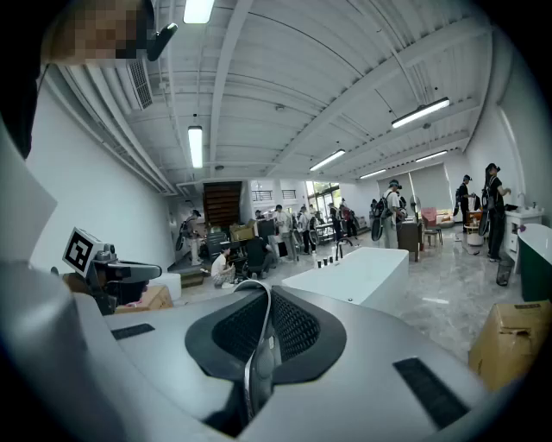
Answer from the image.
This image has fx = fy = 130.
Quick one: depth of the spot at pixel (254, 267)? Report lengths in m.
Roughly 2.557 m
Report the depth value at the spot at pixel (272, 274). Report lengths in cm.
Roughly 281.5 cm
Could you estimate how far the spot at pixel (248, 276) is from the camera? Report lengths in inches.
Roughly 102.9 in
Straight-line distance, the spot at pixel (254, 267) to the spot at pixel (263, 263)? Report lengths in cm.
Roughly 20.5 cm
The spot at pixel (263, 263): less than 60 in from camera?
No
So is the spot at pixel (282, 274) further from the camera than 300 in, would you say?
No
